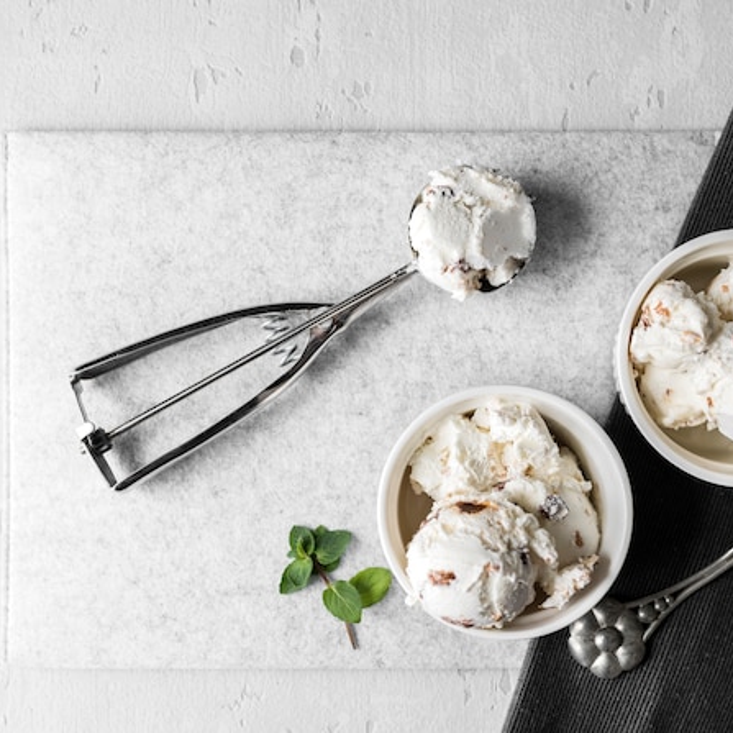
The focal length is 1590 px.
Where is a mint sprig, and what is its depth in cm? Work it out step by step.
Pixel: (327, 561)
Edge pixels: (289, 535), (368, 607)
Size in pixels = sqrt((368 - 289)^2 + (607 - 535)^2) = 107 px
True size ≈ 4.6 cm
Distance from the camera = focal length * true size / size in pixels = 1590 * 4.6 / 107 = 68.4 cm
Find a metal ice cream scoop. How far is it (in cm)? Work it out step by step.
Pixel: (281, 341)
Edge pixels: (81, 440), (517, 184)
Size in pixels = sqrt((517 - 81)^2 + (440 - 184)^2) = 506 px
True size ≈ 21.4 cm
Distance from the camera = focal length * true size / size in pixels = 1590 * 21.4 / 506 = 67.2 cm
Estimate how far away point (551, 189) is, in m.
0.684
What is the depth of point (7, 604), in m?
0.696
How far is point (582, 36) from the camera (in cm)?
68.9
